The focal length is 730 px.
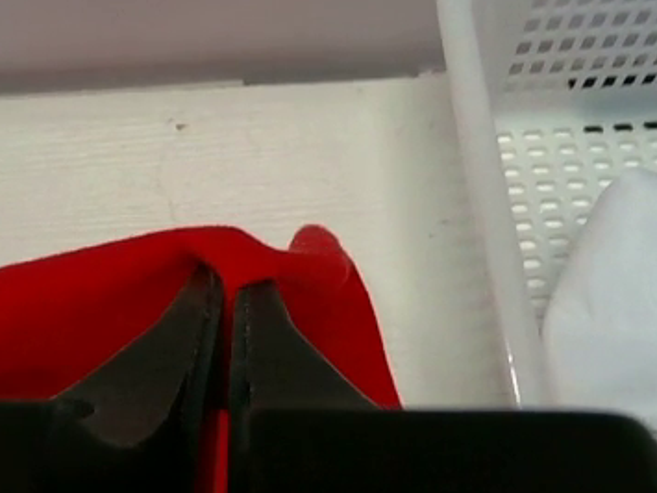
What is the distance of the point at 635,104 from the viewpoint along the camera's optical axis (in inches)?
15.10

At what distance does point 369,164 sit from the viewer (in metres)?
0.37

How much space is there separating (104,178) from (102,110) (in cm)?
3.9

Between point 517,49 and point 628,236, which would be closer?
point 628,236

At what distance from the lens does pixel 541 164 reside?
14.70 inches

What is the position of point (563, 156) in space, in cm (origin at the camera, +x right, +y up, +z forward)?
(11.8, 4.6, 37.5)

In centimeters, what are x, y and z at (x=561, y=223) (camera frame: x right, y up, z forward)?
(11.4, 1.2, 36.6)

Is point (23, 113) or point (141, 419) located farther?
point (23, 113)

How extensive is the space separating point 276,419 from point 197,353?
0.06 m

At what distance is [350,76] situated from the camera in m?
0.39

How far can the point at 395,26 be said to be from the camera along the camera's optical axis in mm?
361

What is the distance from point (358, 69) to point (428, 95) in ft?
0.13

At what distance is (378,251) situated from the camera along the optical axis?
35.7 cm

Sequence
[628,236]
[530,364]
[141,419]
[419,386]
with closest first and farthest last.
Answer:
[141,419] → [530,364] → [628,236] → [419,386]

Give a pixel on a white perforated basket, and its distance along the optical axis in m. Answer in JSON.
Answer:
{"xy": [487, 113], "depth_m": 0.269}

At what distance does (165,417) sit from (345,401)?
0.02 m

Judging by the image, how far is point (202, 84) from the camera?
0.38m

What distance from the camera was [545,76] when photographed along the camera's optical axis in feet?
1.18
